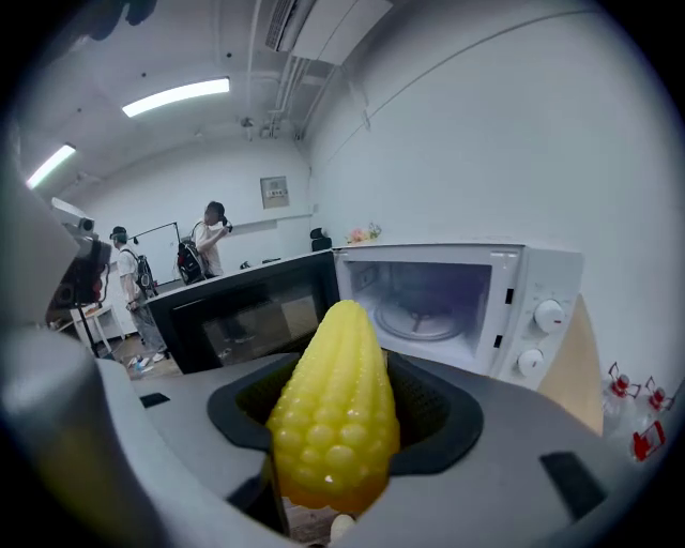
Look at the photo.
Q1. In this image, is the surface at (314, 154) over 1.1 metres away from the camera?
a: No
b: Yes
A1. b

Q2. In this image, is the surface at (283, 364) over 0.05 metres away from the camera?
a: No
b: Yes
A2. b

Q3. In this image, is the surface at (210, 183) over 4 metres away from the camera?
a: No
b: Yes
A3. a

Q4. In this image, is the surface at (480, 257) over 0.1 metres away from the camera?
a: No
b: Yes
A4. b

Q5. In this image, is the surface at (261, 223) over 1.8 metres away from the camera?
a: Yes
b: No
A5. a

